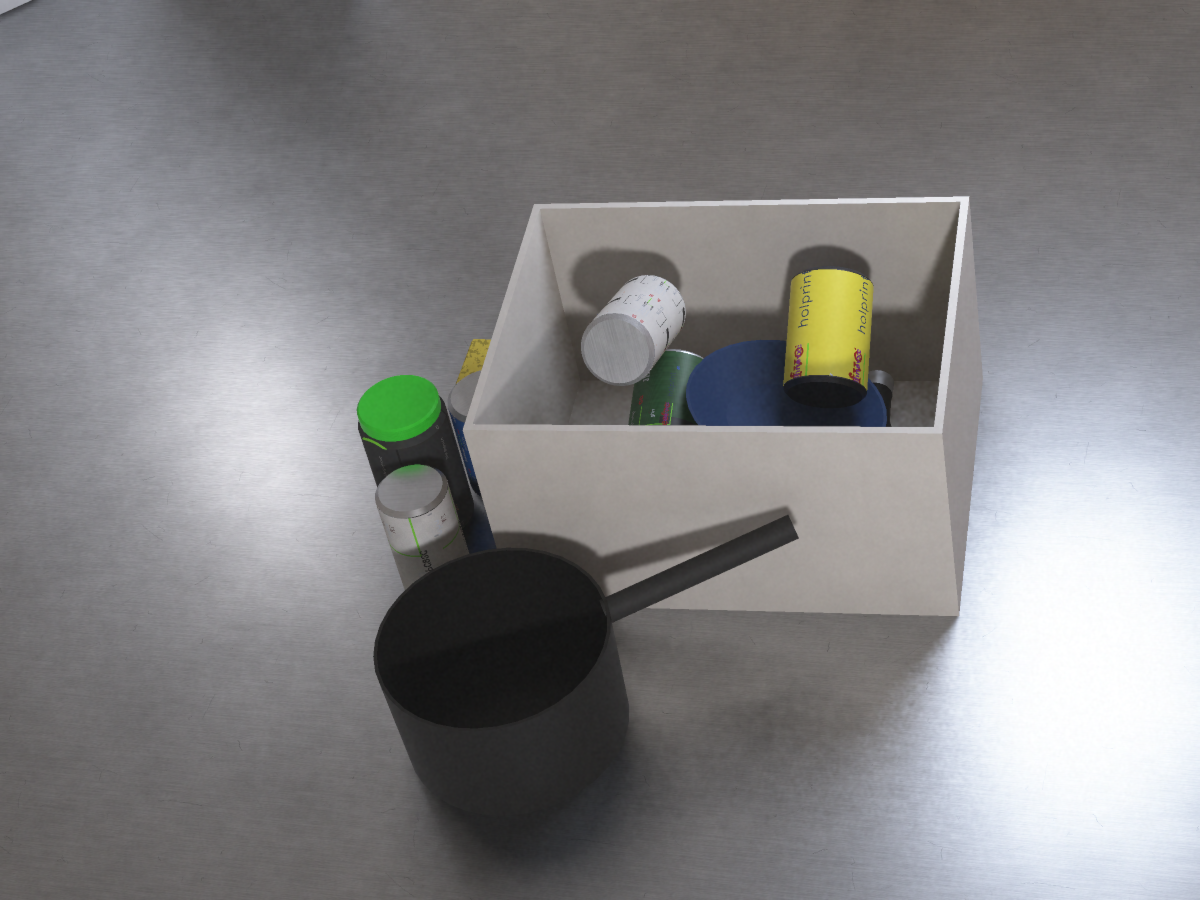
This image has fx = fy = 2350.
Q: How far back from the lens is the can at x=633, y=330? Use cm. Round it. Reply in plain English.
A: The can at x=633, y=330 sits about 201 centimetres away.
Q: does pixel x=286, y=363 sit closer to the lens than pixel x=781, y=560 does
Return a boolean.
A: false
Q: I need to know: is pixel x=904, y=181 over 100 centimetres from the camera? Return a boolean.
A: true
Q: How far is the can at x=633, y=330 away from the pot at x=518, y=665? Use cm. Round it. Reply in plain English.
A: I'd say 31 centimetres.
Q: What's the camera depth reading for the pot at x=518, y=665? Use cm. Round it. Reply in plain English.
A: I'd estimate 206 centimetres.
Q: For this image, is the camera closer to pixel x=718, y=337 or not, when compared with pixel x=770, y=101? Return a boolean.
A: true
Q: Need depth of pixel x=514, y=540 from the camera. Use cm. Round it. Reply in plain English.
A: It's 206 centimetres away.
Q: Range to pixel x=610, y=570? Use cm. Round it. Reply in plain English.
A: Roughly 206 centimetres from the viewpoint.
